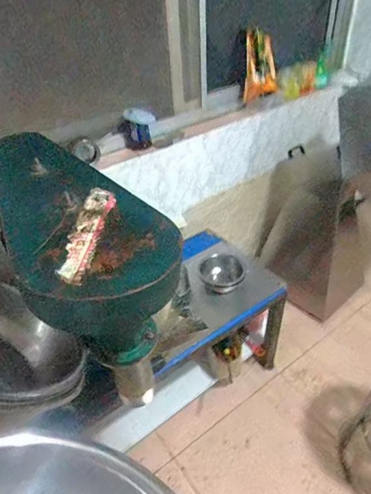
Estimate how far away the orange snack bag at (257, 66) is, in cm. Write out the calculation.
Opposite edges: (257, 27), (252, 101)
Actual size ~ 34.0 cm
Size in the image = sqrt((257 - 252)**2 + (101 - 27)**2) = 74 px
Focal length ~ 370 px
Depth = focal length * actual size / size in the image = 370 * 34.0 / 74 = 170.0 cm
